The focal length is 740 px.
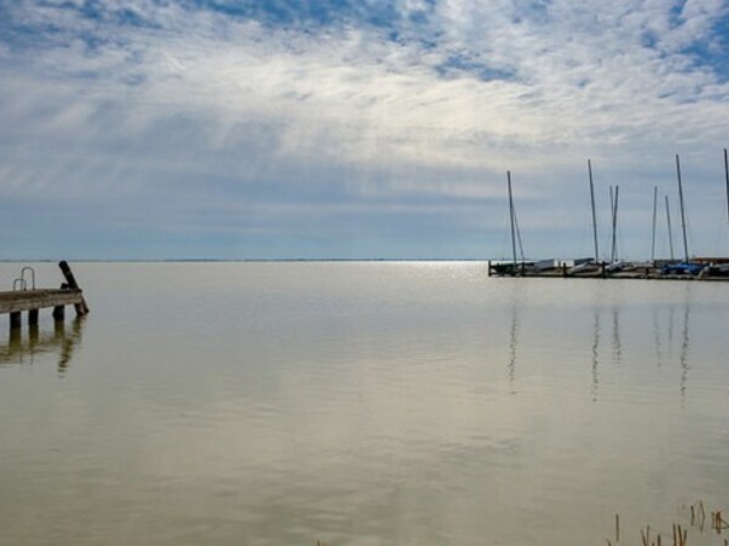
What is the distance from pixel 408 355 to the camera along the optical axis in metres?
23.8

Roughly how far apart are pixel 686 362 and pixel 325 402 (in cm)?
1214

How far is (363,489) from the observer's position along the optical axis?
9.52 meters

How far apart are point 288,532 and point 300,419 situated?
19.2 feet

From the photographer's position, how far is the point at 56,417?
1369 centimetres

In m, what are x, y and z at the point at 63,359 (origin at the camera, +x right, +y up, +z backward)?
(-9.24, -2.65, -22.48)

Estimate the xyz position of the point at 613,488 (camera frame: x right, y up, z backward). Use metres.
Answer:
(3.20, -2.77, -9.65)

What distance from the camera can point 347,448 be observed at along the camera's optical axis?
38.2ft

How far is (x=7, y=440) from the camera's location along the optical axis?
11.8m

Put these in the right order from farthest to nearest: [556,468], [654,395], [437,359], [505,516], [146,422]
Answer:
[437,359] → [654,395] → [146,422] → [556,468] → [505,516]

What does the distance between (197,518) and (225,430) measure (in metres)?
4.48

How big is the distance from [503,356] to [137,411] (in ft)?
42.1

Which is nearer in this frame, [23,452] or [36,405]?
[23,452]

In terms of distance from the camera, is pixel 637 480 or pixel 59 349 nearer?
pixel 637 480

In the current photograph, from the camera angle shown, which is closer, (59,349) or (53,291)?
(59,349)

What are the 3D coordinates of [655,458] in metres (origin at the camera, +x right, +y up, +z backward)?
(4.32, -2.76, -11.17)

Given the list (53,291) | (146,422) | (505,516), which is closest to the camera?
(505,516)

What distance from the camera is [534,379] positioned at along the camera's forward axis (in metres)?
18.8

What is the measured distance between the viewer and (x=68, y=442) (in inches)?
461

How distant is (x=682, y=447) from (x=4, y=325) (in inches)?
1249

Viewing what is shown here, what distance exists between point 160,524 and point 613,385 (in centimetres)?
1271

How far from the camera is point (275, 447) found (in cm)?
1165

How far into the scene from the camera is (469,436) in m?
12.4
